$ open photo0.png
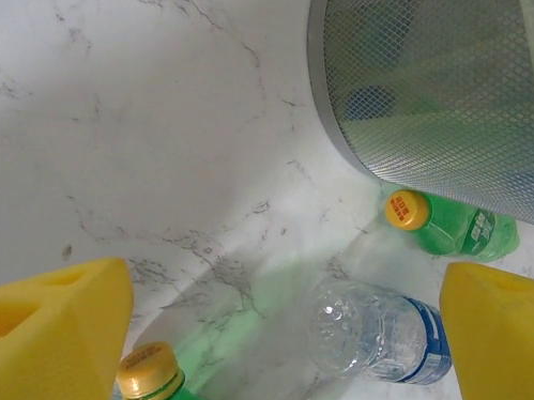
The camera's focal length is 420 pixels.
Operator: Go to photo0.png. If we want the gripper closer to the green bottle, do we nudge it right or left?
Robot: right
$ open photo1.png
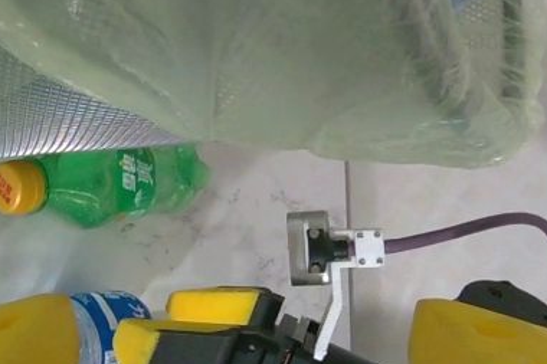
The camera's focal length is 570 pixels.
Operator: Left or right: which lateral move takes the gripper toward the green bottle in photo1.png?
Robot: left
